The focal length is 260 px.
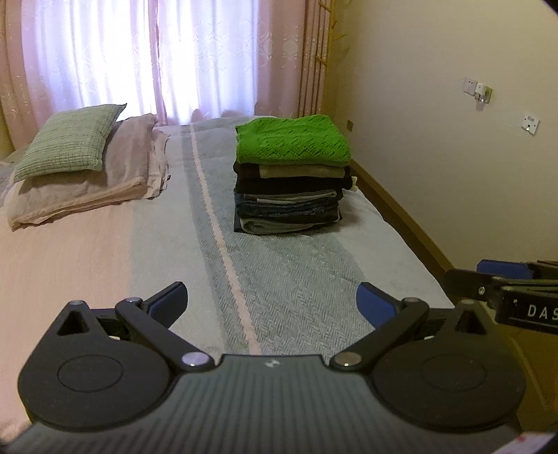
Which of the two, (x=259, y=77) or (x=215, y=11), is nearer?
(x=215, y=11)

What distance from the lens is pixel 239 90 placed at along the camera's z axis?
187.2 centimetres

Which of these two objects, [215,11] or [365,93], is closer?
[215,11]

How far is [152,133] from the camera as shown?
105.2cm

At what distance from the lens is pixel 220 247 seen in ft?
2.33

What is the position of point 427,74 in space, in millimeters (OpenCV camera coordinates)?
(918, -922, 1212)

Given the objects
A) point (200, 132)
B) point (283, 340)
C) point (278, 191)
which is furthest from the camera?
point (200, 132)

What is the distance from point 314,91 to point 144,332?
7.641 feet

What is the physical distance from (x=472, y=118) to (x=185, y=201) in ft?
4.76

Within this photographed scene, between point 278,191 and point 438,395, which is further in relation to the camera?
point 278,191

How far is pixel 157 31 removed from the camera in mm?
1321

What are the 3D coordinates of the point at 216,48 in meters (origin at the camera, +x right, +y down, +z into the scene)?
(-0.460, -1.307, 1.573)

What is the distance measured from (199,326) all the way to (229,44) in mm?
1904

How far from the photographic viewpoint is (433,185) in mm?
1408

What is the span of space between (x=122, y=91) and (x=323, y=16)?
168.5 cm

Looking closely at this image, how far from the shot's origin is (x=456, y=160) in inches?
47.03

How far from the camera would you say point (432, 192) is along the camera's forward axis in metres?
1.43

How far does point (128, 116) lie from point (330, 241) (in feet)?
6.11

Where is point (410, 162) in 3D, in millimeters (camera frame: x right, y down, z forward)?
(903, -426, 1572)

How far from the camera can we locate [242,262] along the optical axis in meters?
0.67

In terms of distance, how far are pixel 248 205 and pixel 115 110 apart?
82.9 cm

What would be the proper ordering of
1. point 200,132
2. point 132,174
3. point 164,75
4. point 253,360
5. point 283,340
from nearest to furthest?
point 253,360 < point 283,340 < point 132,174 < point 200,132 < point 164,75

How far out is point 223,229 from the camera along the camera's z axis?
2.502 feet
